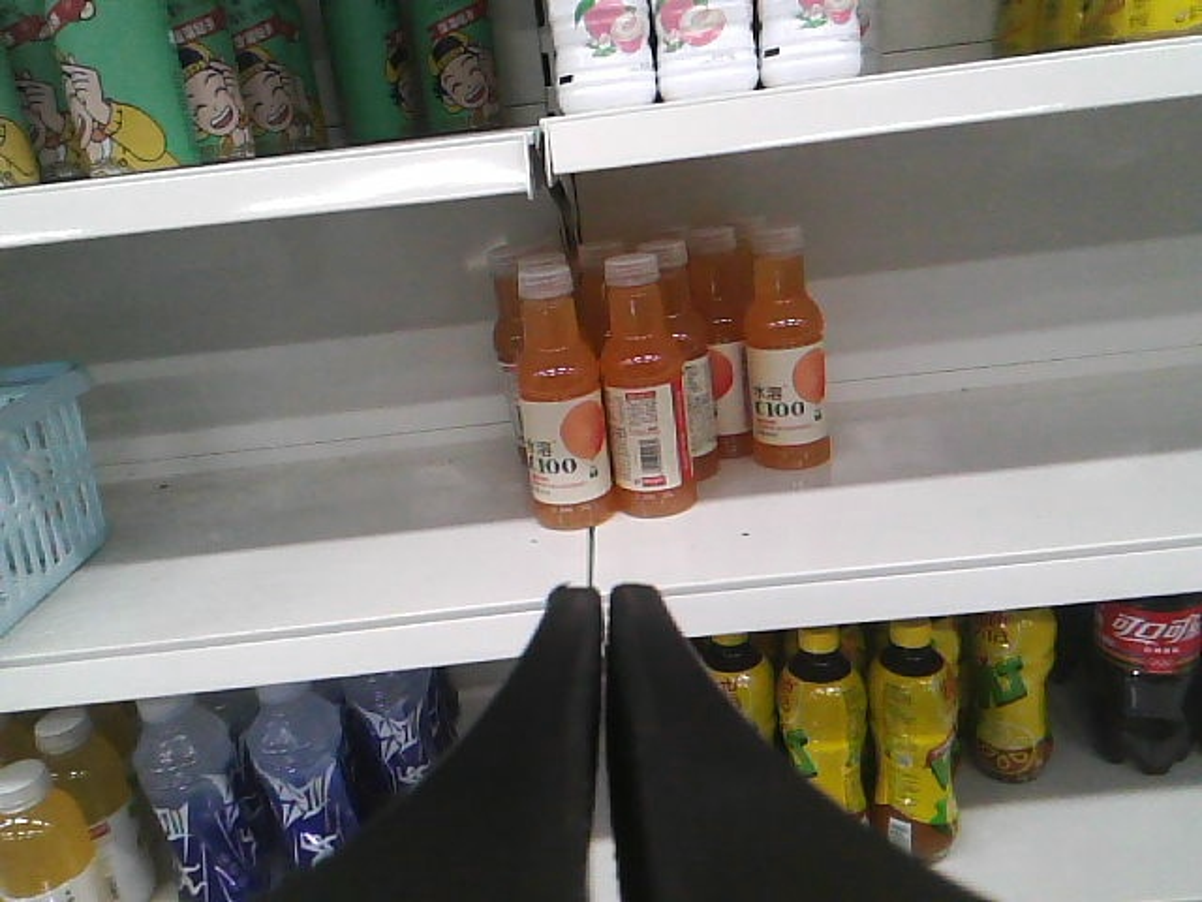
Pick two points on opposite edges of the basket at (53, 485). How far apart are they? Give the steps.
Real size ≈ 18.2 cm
Edges: (53, 363), (53, 589)
Size in the image = 589 - 363 = 226 px
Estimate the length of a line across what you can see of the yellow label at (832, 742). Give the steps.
Real size ≈ 5.9 cm
Edges: (784, 742), (862, 742)
Size in the image = 862 - 784 = 78 px
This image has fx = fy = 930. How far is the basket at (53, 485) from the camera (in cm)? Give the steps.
Depth = focal length × real size / size in the image = 930 × 18.2 / 226 = 74.9 cm
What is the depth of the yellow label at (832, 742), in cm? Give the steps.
Depth = focal length × real size / size in the image = 930 × 5.9 / 78 = 70.3 cm
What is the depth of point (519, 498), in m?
0.772
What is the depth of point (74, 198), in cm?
50.6
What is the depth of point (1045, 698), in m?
0.791
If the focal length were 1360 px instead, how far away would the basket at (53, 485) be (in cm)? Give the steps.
Depth = focal length × real size / size in the image = 1360 × 18.2 / 226 = 109.5 cm
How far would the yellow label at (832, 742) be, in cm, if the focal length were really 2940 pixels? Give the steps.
Depth = focal length × real size / size in the image = 2940 × 5.9 / 78 = 222.4 cm
